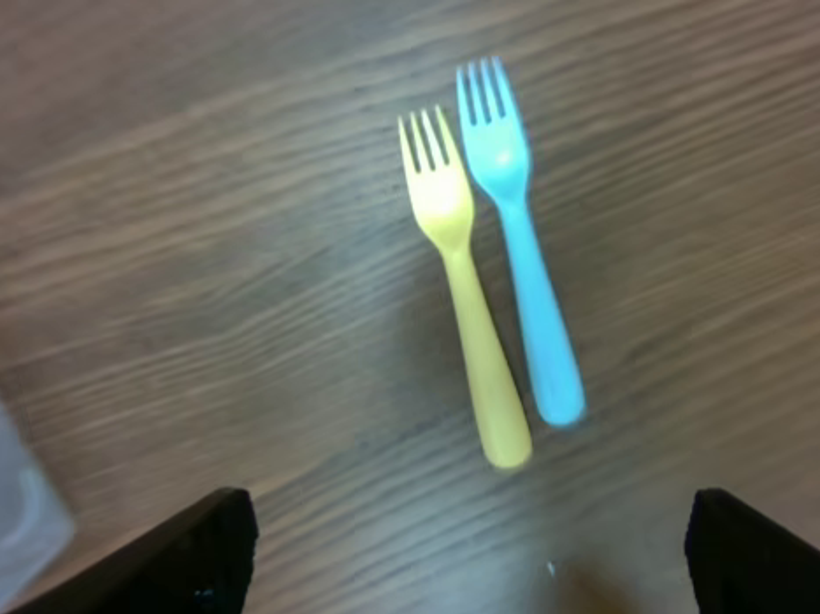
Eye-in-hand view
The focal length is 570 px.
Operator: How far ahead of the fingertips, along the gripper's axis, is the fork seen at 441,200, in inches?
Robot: 6.6 in
